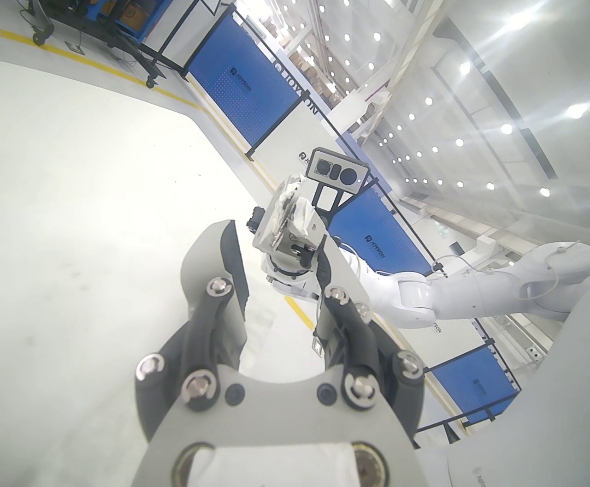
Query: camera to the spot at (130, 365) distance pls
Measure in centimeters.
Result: Maybe 21.4 cm.
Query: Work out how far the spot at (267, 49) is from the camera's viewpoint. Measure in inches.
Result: Looks like 110.6 in.
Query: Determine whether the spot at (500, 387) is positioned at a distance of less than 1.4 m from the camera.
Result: no
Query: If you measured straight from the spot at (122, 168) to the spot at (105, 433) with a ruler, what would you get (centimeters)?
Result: Approximately 36.1 cm.
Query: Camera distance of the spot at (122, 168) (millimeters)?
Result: Estimated at 355 mm.
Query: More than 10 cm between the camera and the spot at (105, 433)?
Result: yes
